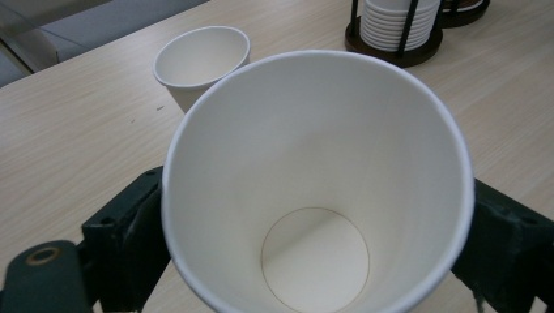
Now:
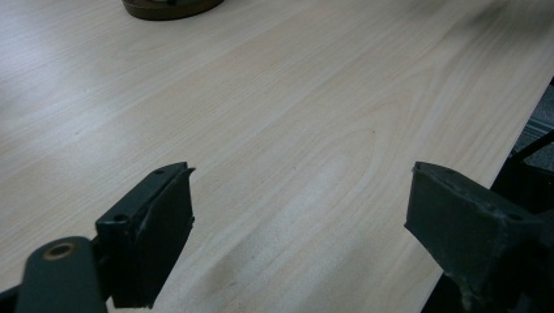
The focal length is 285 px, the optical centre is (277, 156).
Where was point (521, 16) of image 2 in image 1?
out of view
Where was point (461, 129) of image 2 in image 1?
out of view
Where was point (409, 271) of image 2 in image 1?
out of view
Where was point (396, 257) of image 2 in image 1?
out of view
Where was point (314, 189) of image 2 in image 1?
out of view
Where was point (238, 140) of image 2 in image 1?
hidden
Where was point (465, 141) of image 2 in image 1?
out of view
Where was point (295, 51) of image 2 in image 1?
[529, 119]
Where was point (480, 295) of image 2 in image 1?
on the gripper
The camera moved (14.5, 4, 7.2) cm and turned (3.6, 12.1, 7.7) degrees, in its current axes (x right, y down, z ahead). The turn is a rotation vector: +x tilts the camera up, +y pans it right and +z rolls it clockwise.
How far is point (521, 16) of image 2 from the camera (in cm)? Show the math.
Same point in image 1: out of view, so can't triangulate
Depth by eye ≈ 23.5 cm
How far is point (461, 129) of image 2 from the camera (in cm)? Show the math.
Same point in image 1: out of view, so can't triangulate
Depth by eye ≈ 16.0 cm
